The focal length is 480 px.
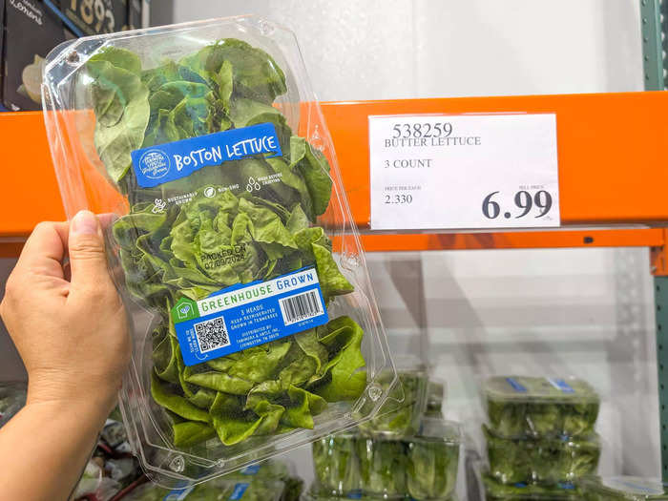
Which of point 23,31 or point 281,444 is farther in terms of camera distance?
point 23,31

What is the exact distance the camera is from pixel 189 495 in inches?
40.5

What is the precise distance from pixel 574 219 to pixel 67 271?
68 cm

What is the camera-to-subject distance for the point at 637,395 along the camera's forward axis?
150 centimetres

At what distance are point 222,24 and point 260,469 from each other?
100 centimetres

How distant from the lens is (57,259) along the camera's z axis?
0.58 metres

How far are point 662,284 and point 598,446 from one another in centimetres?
45

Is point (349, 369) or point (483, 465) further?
point (483, 465)

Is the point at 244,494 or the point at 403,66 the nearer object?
the point at 244,494

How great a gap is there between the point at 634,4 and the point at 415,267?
107cm

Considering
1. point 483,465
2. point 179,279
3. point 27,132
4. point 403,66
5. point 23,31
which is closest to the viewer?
point 179,279

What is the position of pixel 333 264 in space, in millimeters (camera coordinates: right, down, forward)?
(-1, 15, 519)

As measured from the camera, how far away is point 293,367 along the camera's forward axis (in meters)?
0.50

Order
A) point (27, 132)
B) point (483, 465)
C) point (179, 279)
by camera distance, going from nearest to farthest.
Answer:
1. point (179, 279)
2. point (27, 132)
3. point (483, 465)

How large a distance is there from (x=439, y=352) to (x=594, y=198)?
37.0 inches

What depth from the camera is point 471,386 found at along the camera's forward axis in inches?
60.1

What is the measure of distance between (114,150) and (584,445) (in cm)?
119

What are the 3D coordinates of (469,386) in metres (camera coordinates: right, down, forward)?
(0.43, 0.43, 1.53)

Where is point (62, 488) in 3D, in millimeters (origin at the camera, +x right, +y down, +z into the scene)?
(-295, 258, 522)

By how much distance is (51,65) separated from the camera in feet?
1.91

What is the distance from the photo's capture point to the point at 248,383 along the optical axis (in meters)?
0.49

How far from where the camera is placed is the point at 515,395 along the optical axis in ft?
3.95

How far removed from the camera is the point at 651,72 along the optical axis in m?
1.21
